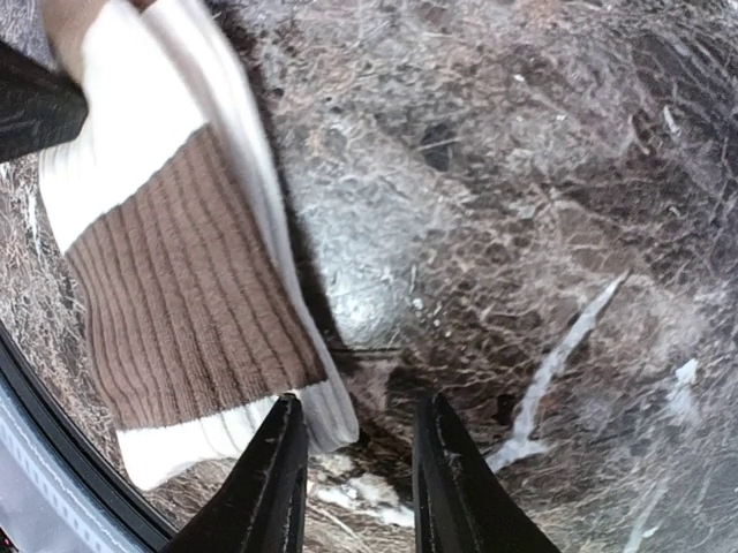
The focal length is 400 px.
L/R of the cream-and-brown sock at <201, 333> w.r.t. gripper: left
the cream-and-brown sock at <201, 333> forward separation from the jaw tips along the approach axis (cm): 1.8
